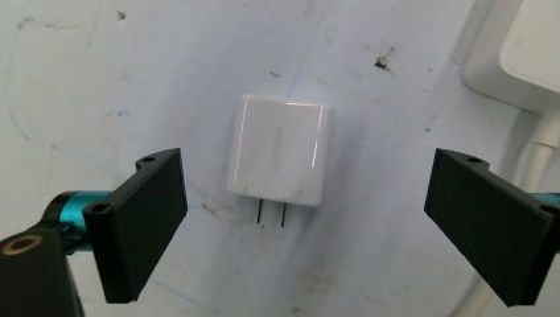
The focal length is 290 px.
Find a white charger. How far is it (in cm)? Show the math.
Location: (283, 127)
Edges: (272, 199), (286, 101)
Size in pixels = sqrt((286 - 272)^2 + (199 - 101)^2) = 99 px
Physical size ≈ 5.1 cm
Depth = focal length * physical size / size in pixels = 290 * 5.1 / 99 = 14.9 cm
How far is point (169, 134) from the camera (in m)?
0.169
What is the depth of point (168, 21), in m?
0.167
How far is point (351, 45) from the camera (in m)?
0.155
